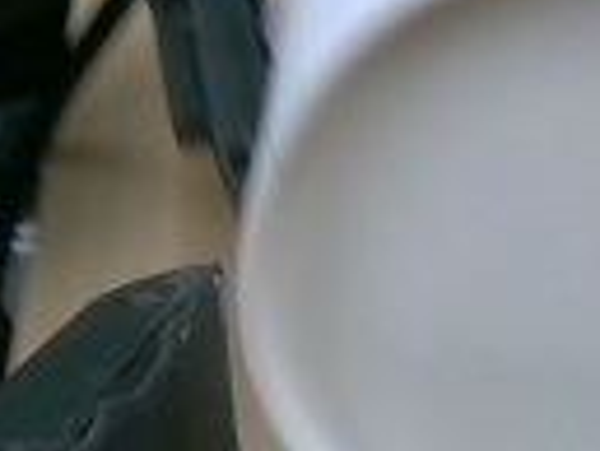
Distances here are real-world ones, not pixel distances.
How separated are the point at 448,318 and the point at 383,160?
0.02m

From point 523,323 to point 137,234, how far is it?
10.80 inches

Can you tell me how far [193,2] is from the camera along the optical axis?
14.3cm

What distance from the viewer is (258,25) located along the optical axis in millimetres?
145

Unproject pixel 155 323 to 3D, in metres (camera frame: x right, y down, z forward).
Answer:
(-0.011, 0.008, 0.086)

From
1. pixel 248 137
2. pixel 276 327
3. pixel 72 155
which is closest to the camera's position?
pixel 276 327

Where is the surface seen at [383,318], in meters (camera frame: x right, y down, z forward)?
(0.009, 0.009, 0.101)

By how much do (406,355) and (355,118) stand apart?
0.03 metres

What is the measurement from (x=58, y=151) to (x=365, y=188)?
330 mm

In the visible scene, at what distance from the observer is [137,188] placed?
38.0 centimetres

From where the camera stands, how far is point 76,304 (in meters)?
0.35

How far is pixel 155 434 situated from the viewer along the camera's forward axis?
0.08m

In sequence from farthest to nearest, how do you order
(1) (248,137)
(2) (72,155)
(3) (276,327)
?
(2) (72,155) > (1) (248,137) > (3) (276,327)

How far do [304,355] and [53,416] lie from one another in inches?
1.24

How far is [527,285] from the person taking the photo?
0.322 ft

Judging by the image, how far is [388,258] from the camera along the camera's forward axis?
9.9cm

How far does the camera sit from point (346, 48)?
0.09 meters

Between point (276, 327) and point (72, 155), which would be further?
point (72, 155)

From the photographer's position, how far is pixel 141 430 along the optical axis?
79 mm

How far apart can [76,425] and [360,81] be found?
3.9cm

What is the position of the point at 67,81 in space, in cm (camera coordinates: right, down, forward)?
(-8.1, -5.2, 39.7)
